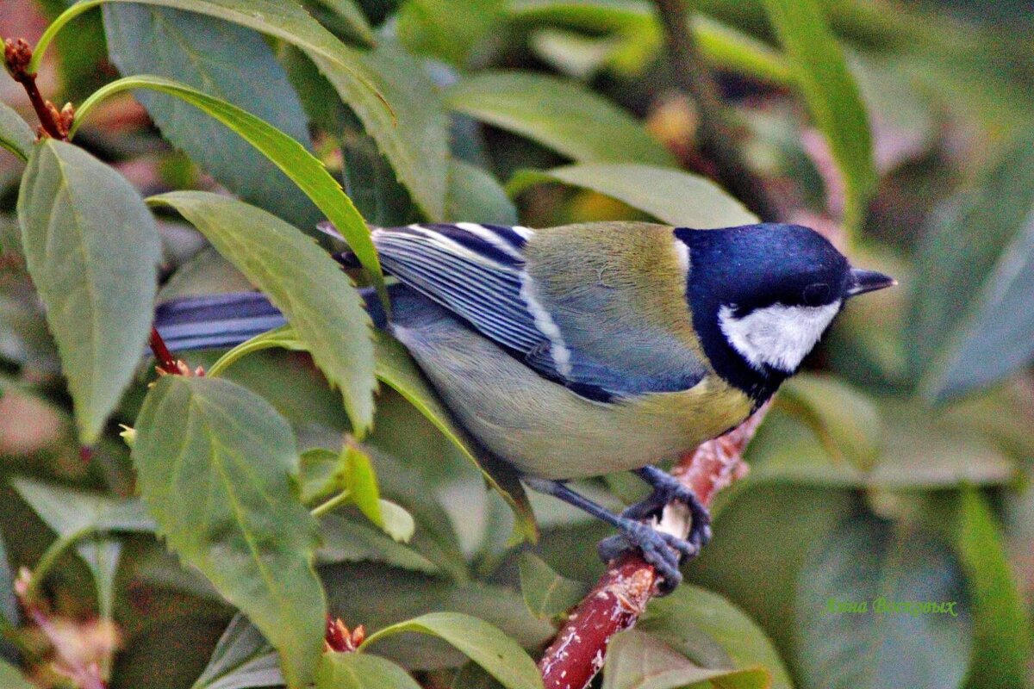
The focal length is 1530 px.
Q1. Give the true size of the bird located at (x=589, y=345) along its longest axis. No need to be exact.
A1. 14 centimeters

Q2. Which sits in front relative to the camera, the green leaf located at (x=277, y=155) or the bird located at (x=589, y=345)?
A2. the green leaf

